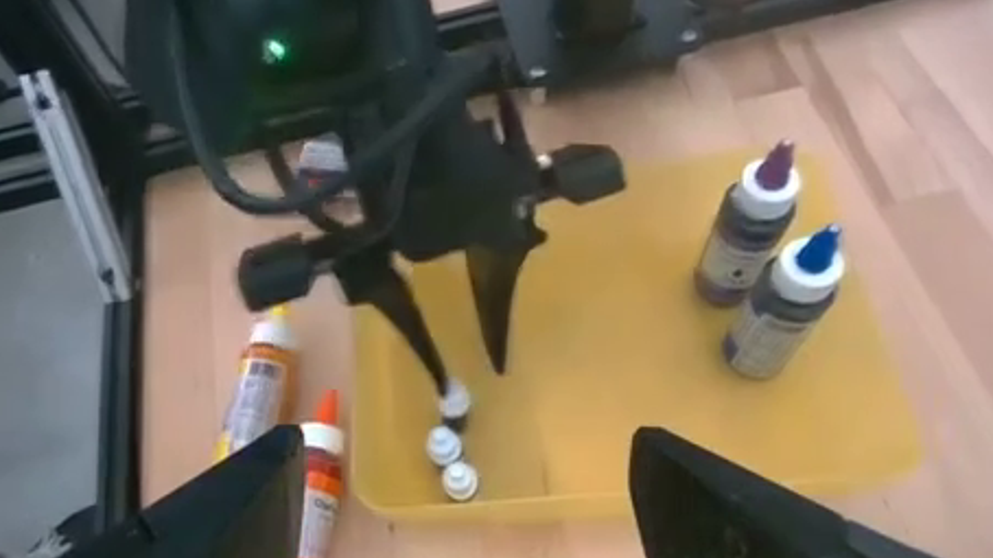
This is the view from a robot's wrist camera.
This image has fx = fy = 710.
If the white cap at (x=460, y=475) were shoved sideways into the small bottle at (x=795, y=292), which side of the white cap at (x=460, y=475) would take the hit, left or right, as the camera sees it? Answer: right
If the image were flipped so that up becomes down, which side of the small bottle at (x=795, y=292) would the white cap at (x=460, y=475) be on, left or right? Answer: left
